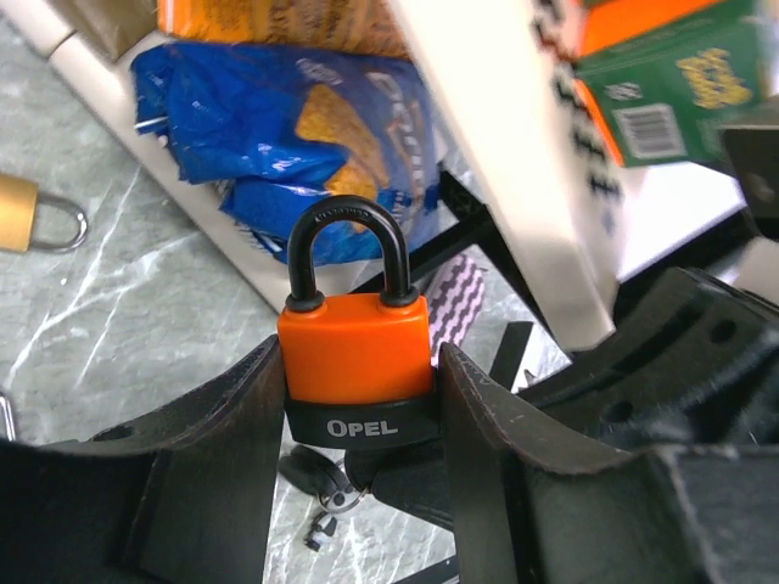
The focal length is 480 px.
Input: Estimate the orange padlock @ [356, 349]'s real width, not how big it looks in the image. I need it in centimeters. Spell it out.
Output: Four centimetres.
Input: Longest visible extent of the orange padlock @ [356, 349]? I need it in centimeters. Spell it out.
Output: Seven centimetres.
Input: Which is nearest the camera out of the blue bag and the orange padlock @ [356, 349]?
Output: The orange padlock.
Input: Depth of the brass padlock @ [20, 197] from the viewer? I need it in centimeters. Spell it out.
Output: Twenty-four centimetres.
